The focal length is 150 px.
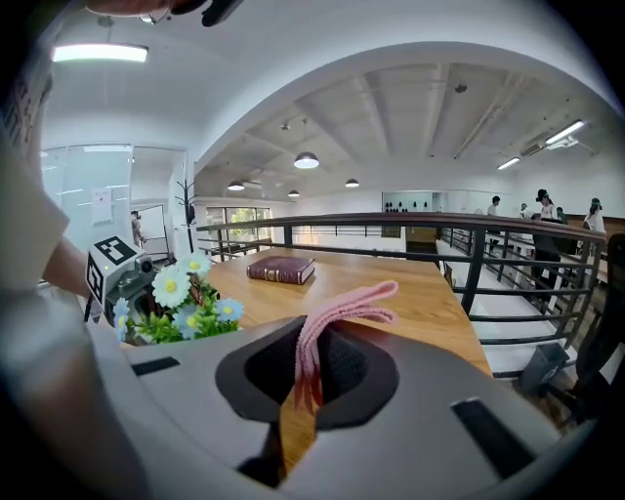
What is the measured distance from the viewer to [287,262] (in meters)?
0.55

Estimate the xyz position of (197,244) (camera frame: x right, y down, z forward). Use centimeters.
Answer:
(-180.5, -3.3, 198.7)

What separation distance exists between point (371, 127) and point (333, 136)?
1.03 metres

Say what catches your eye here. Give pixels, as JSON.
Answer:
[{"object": "folded strip", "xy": [336, 313]}]

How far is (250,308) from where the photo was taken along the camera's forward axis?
331 mm

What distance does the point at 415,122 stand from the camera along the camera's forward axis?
255.0 cm

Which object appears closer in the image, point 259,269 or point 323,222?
point 259,269

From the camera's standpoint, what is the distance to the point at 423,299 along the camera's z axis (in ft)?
1.06

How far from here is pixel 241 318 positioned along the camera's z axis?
0.29 m

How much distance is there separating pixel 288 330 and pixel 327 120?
4194 millimetres

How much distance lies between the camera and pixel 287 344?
7.8 centimetres

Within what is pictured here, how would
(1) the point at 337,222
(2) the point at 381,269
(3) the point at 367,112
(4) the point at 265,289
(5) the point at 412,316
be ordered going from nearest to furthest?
1. (5) the point at 412,316
2. (4) the point at 265,289
3. (2) the point at 381,269
4. (1) the point at 337,222
5. (3) the point at 367,112

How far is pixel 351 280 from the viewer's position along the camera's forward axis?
47.1 cm

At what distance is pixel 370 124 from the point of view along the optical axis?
2.98m

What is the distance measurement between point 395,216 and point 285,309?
0.69 meters

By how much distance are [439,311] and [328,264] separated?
452 millimetres

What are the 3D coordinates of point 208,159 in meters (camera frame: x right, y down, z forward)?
(-1.604, -1.337, 1.809)

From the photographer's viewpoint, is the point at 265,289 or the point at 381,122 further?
the point at 381,122
